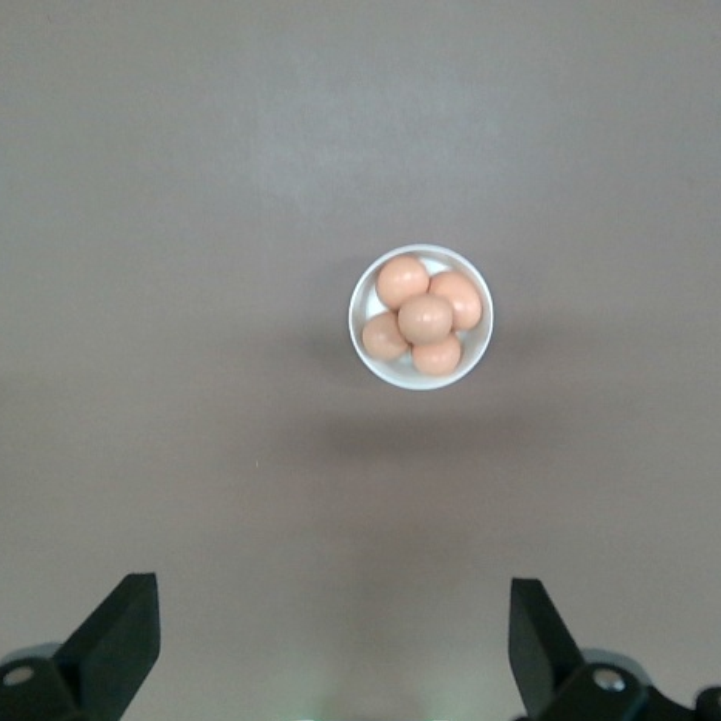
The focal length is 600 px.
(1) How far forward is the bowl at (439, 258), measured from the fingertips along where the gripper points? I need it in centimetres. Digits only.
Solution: 37.1
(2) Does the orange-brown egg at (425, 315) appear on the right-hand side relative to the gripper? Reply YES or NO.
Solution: YES
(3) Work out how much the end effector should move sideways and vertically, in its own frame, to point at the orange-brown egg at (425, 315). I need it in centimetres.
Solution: 5.2 right, 6.8 up
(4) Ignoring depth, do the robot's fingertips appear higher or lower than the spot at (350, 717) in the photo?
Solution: higher
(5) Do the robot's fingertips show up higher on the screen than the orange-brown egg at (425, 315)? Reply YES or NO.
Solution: NO
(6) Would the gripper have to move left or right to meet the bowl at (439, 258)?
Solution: right
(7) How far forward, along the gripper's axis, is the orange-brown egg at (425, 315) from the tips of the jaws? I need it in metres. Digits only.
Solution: 0.341
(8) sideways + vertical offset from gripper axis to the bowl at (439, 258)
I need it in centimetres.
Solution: 6.7 right, 11.7 up
